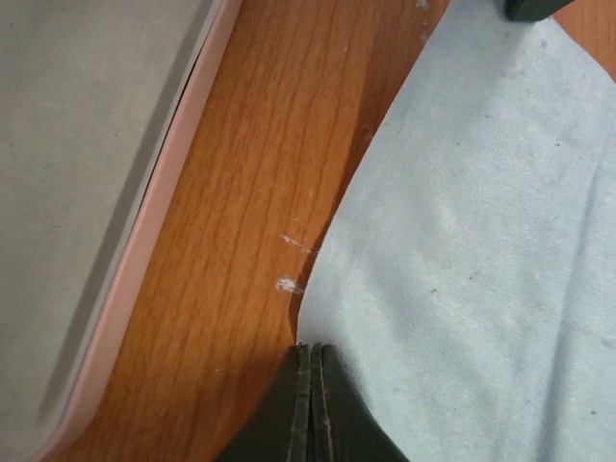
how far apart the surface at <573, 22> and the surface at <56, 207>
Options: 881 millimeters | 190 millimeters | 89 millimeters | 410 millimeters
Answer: 190 millimeters
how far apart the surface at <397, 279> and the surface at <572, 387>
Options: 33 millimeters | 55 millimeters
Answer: 55 millimeters
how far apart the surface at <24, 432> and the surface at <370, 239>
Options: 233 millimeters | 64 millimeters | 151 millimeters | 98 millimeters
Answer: 98 millimeters
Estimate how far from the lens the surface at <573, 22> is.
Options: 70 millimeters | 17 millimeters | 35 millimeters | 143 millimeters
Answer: 143 millimeters
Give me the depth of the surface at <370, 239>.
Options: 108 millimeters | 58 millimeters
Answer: 108 millimeters
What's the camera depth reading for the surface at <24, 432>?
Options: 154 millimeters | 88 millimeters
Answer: 88 millimeters
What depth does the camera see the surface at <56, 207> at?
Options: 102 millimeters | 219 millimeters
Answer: 102 millimeters
